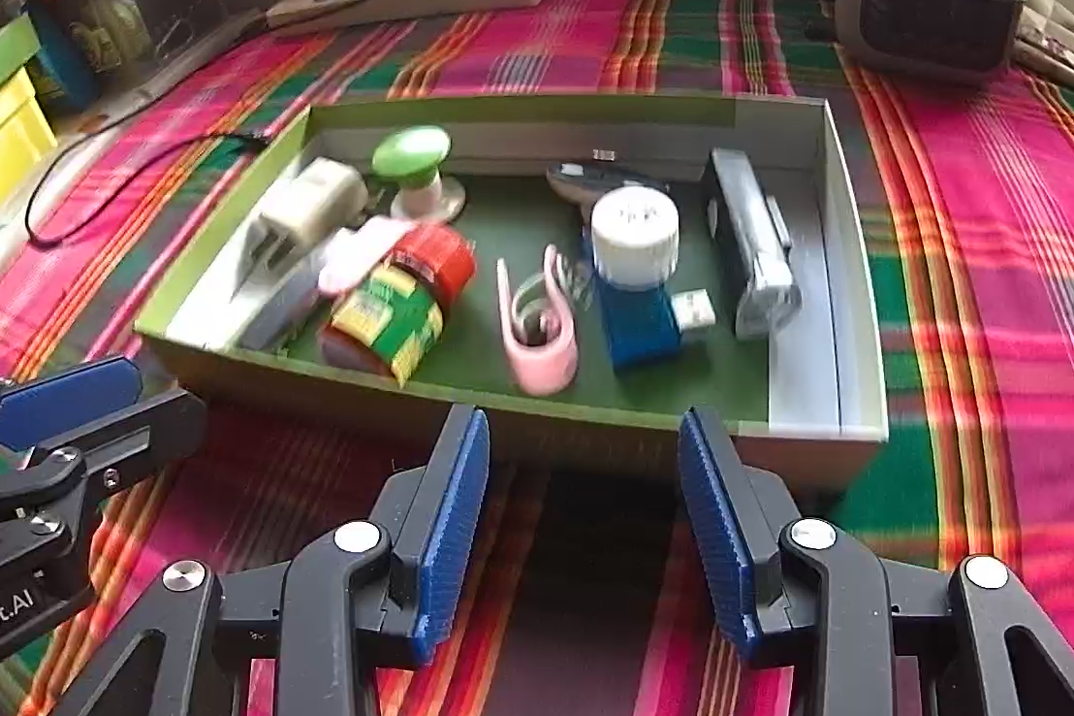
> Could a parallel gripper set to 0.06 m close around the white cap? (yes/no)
Yes
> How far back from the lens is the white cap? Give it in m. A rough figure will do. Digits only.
0.18
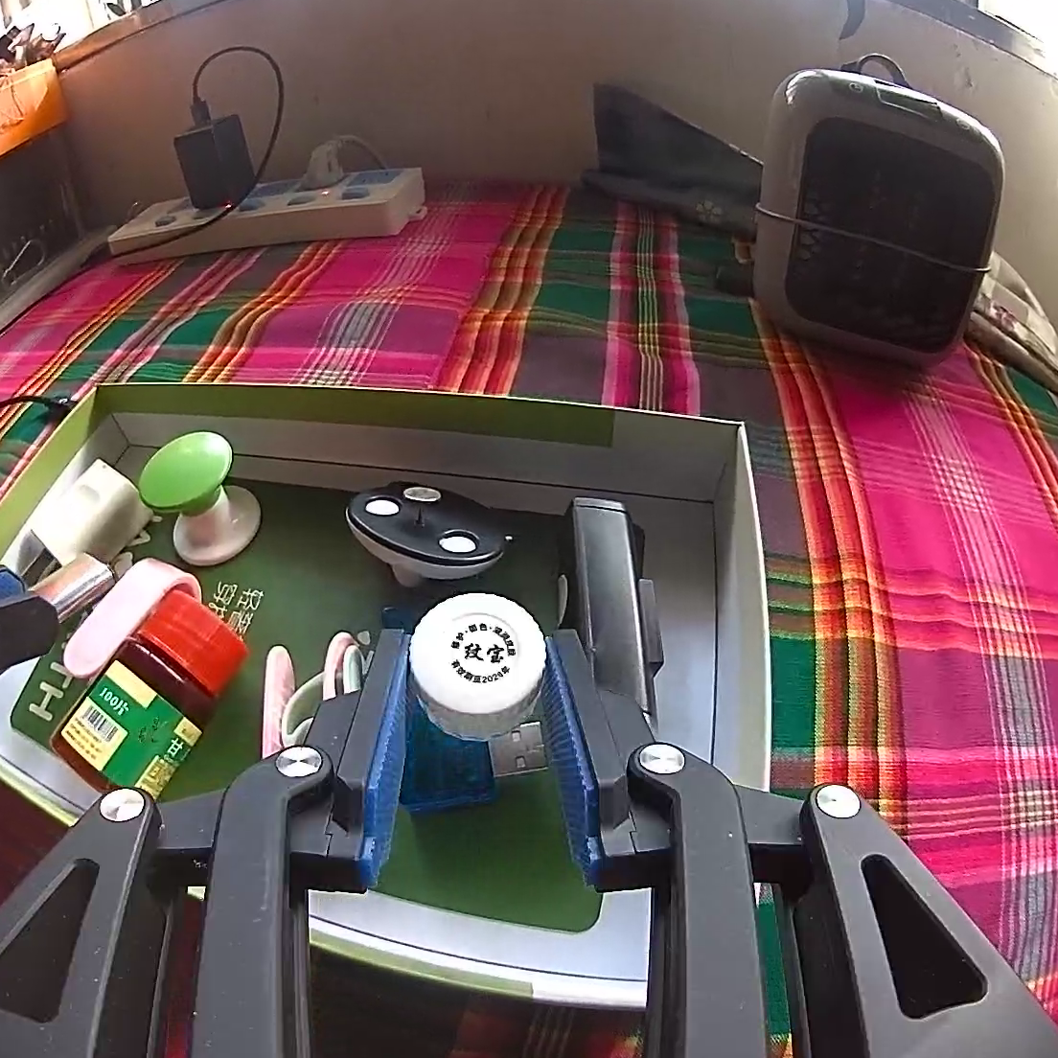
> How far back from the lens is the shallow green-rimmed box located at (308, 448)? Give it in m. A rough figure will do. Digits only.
0.20
